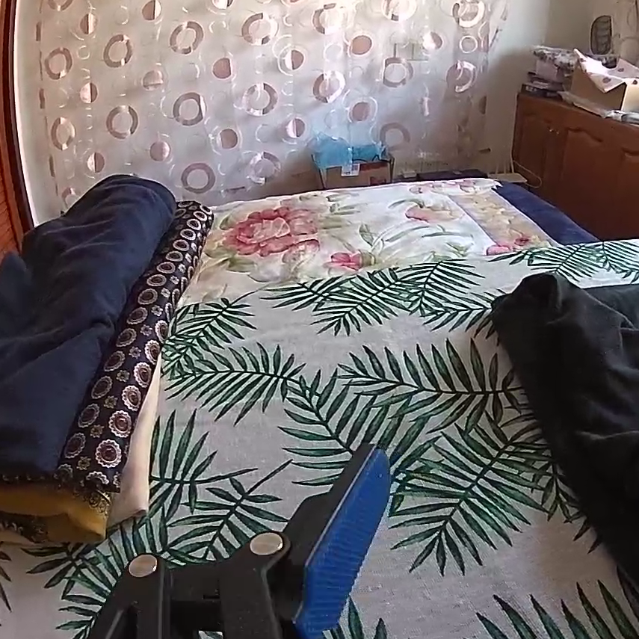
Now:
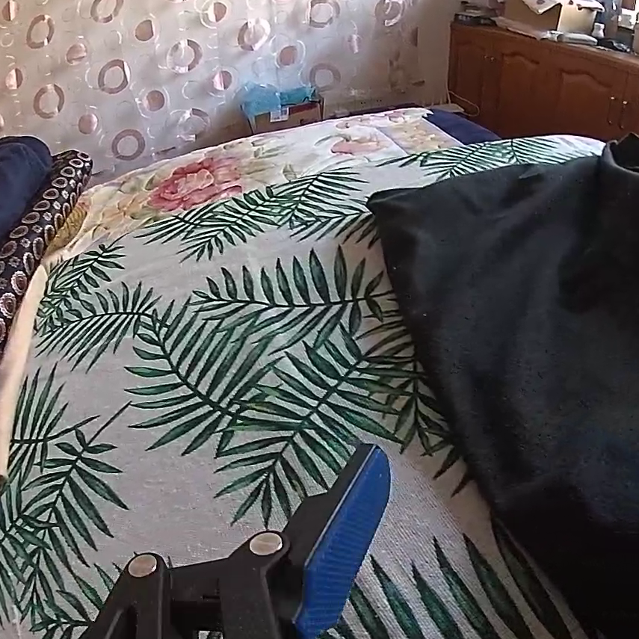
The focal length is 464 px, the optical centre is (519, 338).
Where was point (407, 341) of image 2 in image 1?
[543, 431]
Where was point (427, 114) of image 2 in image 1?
[496, 186]
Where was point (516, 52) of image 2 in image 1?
[581, 128]
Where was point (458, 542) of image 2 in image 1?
[594, 585]
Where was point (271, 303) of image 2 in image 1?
[420, 387]
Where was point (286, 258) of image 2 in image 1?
[425, 346]
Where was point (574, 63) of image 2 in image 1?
[636, 143]
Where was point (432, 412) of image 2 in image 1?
[568, 489]
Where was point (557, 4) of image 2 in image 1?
[622, 84]
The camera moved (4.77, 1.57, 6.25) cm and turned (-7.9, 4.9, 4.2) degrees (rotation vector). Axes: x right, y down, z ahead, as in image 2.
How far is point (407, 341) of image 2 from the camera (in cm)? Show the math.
Match in image 1: (543, 431)
Lens distortion: small
Corrected for the turn = (543, 431) rotated by (7.9, -4.9, -4.2) degrees = (507, 365)
Disparity in x = 507 - 407 = 100 px
Pixels from centre = 507 - 519 = -12 px
Depth = (focal length * move right - pixels from centre * move ahead) / disparity = (464 * 4.77 - (-12) * 6.25) / 100 = (2213.28 - (-75)) / 100 = 2288.28 / 100 = 22.9 cm
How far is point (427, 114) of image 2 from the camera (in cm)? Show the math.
Match in image 1: (496, 186)
Lens distortion: too large to triangulate
Depth by eye ~ 131.8 cm
